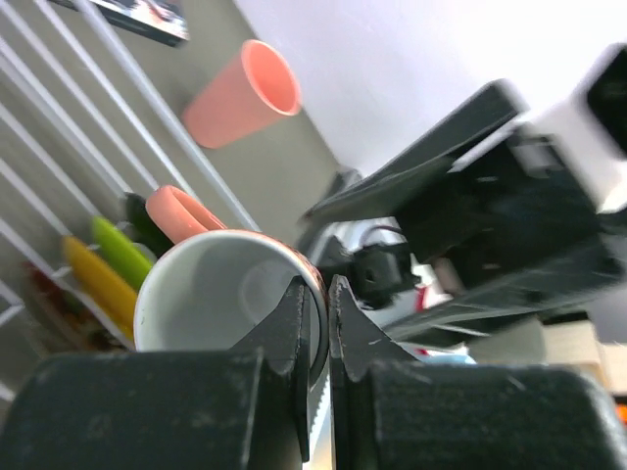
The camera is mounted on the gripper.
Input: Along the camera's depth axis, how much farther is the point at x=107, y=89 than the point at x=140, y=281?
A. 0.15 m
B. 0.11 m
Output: A
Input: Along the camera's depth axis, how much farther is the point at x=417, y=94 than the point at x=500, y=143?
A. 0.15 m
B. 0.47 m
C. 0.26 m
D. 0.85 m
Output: B
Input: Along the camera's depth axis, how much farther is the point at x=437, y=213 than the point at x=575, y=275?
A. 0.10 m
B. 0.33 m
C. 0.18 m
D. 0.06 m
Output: D
